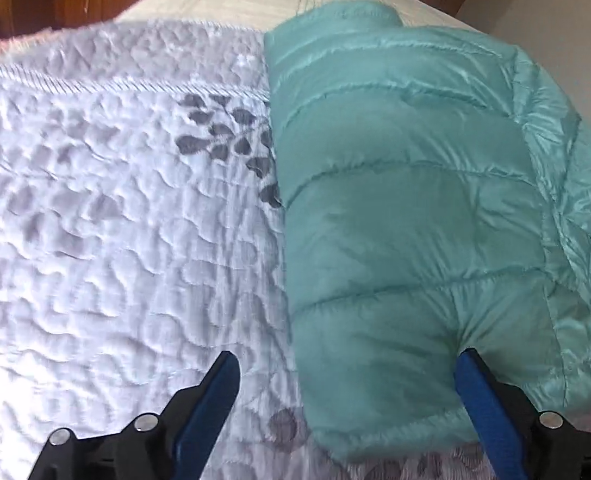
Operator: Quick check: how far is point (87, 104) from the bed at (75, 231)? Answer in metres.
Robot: 0.152 meters
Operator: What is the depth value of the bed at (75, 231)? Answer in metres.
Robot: 0.199 meters
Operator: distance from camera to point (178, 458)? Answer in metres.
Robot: 0.065 meters
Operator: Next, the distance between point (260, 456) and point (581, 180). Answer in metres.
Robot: 0.257 meters
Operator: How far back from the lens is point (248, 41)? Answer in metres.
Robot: 0.379 meters
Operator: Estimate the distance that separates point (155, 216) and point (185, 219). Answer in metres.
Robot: 0.023 meters
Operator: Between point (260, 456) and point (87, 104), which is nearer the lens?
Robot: Point (260, 456)
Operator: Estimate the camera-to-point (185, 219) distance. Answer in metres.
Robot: 0.227 meters
